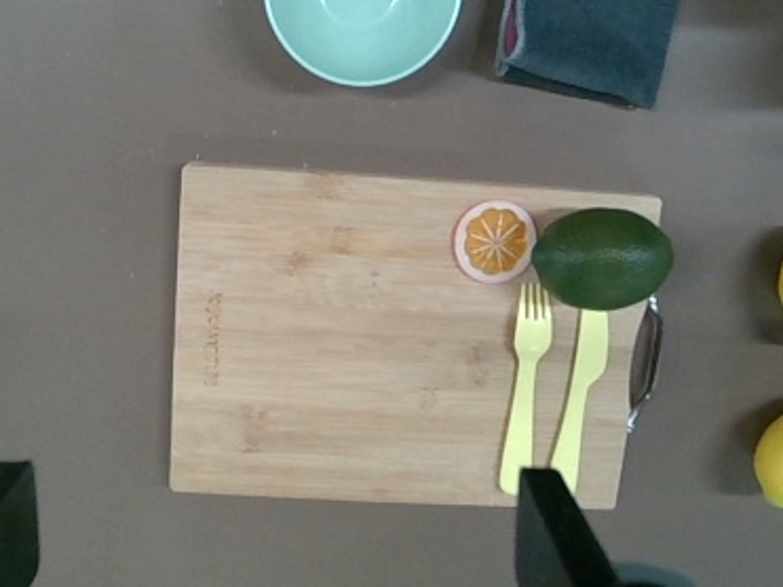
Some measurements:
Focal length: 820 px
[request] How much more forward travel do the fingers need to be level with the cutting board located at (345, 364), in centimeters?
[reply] 40.1 cm
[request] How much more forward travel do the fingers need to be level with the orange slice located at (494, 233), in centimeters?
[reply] 39.5 cm
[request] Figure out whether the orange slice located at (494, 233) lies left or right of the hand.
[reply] Right
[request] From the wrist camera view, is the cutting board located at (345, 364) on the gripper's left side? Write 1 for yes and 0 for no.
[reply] 0
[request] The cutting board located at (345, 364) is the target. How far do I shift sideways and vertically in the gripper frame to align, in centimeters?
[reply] Right by 1.9 cm, down by 11.0 cm
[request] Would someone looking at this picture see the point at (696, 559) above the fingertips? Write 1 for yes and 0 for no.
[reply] 0
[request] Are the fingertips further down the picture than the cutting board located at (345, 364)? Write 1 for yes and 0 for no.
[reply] 1
